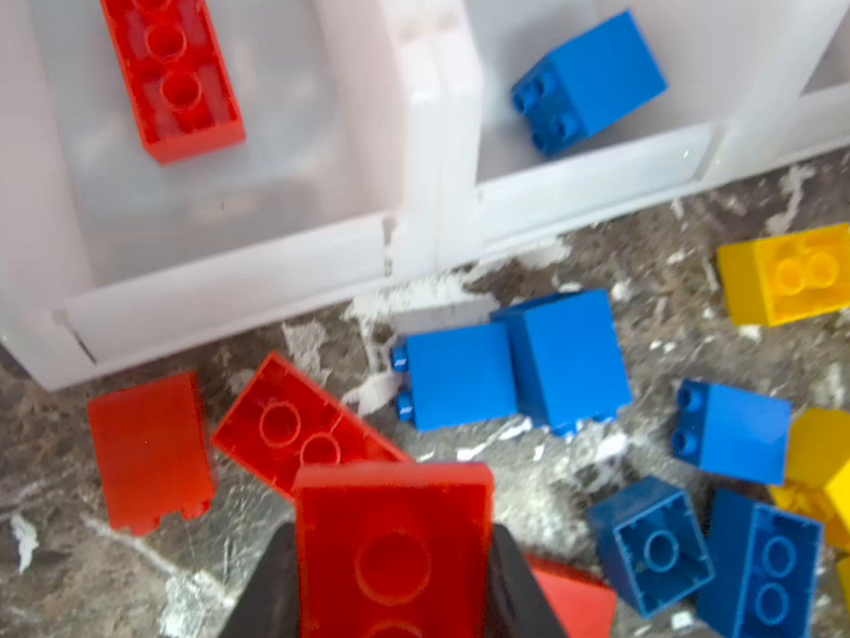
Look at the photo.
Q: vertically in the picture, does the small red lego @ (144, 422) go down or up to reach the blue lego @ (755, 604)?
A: Down
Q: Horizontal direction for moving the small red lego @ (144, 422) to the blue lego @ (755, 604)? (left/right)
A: Right
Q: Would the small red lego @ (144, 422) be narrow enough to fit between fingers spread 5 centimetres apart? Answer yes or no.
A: Yes
